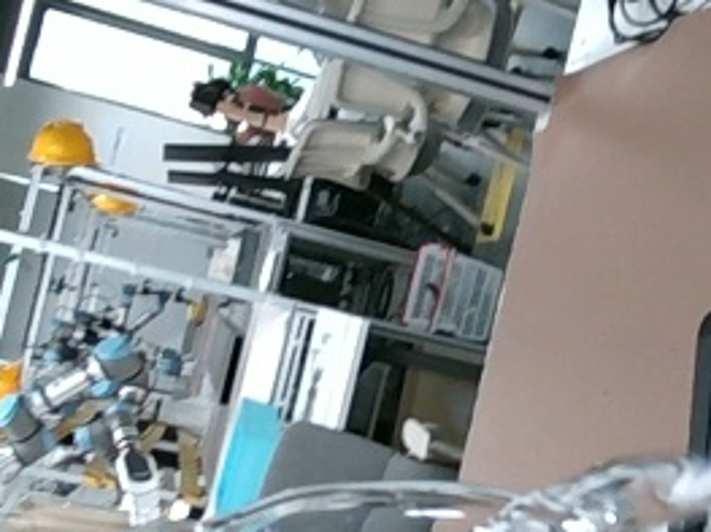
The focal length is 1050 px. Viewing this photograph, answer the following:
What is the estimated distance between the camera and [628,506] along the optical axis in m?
0.23

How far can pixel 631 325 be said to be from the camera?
98.2cm

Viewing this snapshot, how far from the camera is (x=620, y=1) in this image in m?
1.15

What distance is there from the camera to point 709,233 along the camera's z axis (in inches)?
34.54

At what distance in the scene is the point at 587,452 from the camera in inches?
39.74

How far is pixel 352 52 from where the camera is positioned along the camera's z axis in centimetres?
134.4

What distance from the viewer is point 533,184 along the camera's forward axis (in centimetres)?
136.7

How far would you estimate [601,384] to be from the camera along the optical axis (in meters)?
1.01

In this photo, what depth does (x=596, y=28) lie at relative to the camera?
1312mm
